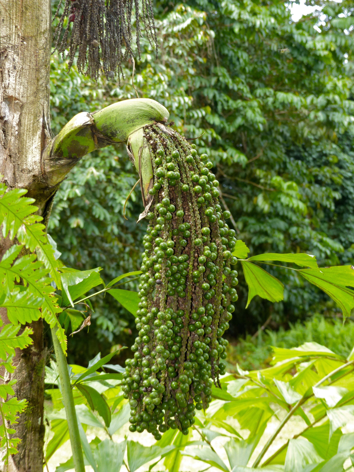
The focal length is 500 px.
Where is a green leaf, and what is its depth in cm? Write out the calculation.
Location: (288, 258)
Edge pixels: (249, 257), (316, 261)
Apparent span = √((316 − 249)² + (261 − 257)²) = 67 px
Physical span ≈ 13.4 cm
Distance from the camera = focal length × physical span ÷ apparent span = 500 × 13.4 ÷ 67 = 100.0 cm
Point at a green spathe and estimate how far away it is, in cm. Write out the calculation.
Location: (129, 117)
Edge pixels: (96, 126), (165, 108)
Apparent span = √((165 − 96)² + (126 − 108)²) = 71 px
Physical span ≈ 12.9 cm
Distance from the camera = focal length × physical span ÷ apparent span = 500 × 12.9 ÷ 71 = 90.8 cm
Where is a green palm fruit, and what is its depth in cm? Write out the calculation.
Location: (167, 261)
Edge pixels: (134, 98), (186, 434)
Apparent span = √((186 − 134)² + (434 − 98)²) = 340 px
Physical span ≈ 59.6 cm
Distance from the camera = focal length × physical span ÷ apparent span = 500 × 59.6 ÷ 340 = 87.6 cm
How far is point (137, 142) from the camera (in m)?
0.891
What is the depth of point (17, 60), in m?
0.906
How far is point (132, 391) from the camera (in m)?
0.890
